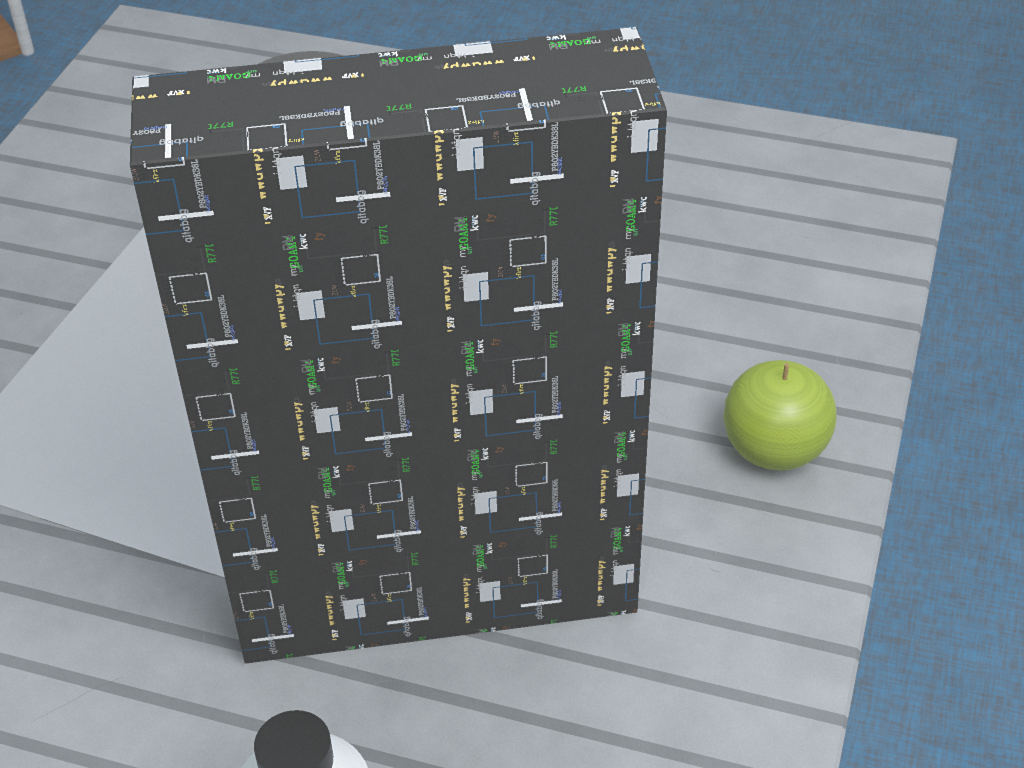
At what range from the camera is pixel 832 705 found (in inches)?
30.80

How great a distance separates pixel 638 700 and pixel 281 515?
19.6 cm

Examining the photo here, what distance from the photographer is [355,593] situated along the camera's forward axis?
2.551 feet

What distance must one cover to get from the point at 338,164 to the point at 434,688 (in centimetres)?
30.0

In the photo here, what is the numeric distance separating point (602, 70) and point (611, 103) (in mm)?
21

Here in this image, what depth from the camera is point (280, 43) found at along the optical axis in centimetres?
118.8

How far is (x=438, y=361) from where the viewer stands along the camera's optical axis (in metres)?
0.678

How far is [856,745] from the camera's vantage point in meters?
1.488

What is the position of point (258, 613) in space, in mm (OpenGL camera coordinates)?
(-120, -109, -778)

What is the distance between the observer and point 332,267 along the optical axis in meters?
0.634

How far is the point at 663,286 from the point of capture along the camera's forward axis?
3.265 feet

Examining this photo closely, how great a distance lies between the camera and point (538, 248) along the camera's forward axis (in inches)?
25.28

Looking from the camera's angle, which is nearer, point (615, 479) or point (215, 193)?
point (215, 193)

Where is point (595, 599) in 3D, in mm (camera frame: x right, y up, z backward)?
(41, -106, -808)

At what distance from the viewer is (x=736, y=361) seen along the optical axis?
94.8cm

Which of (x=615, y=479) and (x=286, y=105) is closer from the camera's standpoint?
(x=286, y=105)

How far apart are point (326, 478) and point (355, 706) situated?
133mm

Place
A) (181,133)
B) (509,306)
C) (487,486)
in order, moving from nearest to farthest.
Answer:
(181,133) → (509,306) → (487,486)

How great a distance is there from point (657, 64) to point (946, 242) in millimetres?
503

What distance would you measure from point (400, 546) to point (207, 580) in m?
0.137

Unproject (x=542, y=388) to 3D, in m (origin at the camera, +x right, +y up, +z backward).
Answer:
(0.013, -0.002, -0.698)

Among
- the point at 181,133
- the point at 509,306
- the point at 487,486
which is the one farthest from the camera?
the point at 487,486

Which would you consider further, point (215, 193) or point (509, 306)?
point (509, 306)
